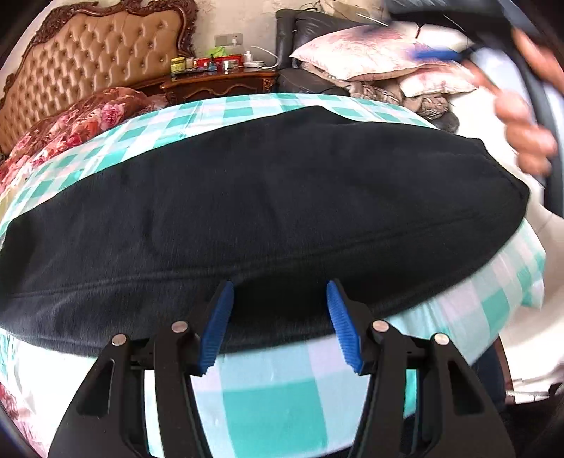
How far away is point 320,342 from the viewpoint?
0.121m

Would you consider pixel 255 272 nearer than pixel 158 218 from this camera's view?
Yes

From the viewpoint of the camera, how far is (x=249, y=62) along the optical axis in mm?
947

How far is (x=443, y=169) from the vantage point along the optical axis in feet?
0.746

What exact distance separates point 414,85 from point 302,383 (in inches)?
41.01

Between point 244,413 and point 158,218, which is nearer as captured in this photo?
point 244,413

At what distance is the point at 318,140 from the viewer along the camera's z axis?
0.248 m

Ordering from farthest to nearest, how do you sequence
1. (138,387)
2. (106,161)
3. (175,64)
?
(175,64)
(106,161)
(138,387)

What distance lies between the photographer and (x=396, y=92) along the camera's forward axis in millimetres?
676

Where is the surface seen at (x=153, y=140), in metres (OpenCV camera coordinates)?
(-0.219, -0.157, 0.300)

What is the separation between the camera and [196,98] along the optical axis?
2.805ft

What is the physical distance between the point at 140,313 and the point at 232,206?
4.43 inches

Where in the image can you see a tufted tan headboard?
(95, 67)

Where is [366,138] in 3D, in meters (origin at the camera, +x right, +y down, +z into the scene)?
(0.115, -0.127, 0.257)

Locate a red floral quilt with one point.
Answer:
[74, 130]

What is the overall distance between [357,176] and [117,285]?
239mm

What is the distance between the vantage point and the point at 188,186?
196 mm

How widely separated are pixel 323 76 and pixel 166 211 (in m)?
0.848

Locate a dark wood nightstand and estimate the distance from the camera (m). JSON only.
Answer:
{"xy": [219, 85], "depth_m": 0.845}

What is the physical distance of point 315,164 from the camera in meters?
0.220
